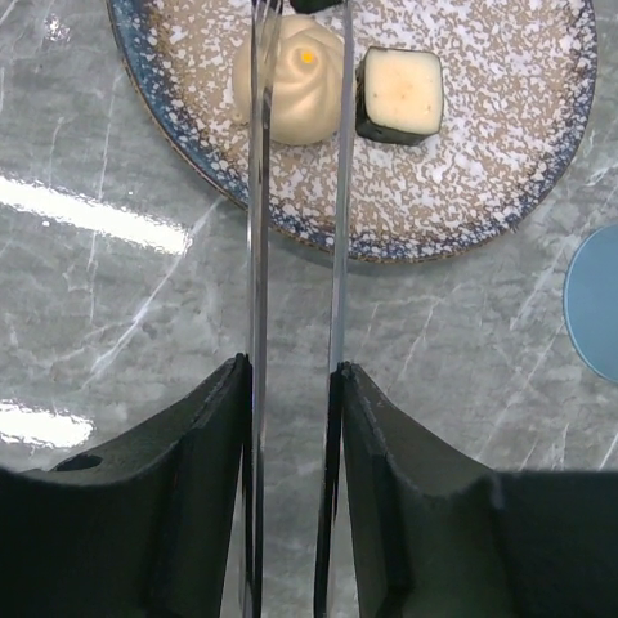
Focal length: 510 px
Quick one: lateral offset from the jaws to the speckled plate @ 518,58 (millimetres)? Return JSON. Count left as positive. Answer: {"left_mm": -124}
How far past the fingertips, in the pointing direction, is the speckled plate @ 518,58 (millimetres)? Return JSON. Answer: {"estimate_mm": 227}
